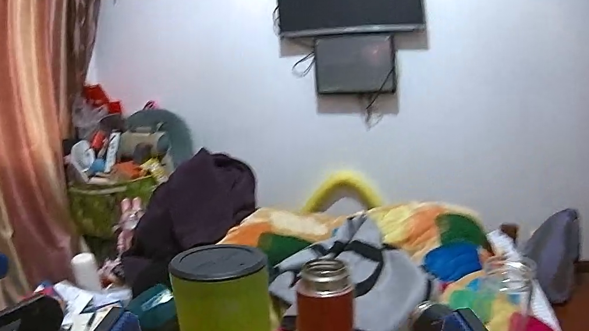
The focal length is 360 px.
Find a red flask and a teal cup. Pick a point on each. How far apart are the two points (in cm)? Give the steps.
Red flask: pixel (325, 320), depth ≈ 34.0 cm
Teal cup: pixel (153, 302), depth ≈ 42.5 cm
Gap in the image plane ≈ 20.7 cm
Depth gap = 42.5 - 34.0 = 8.5 cm
Total distance = √(gap in the image plane² + depth gap²) = √(20.7² + 8.5²) = 22.4 cm
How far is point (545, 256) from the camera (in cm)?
142.3
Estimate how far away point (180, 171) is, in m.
1.154
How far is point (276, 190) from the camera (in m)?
2.028
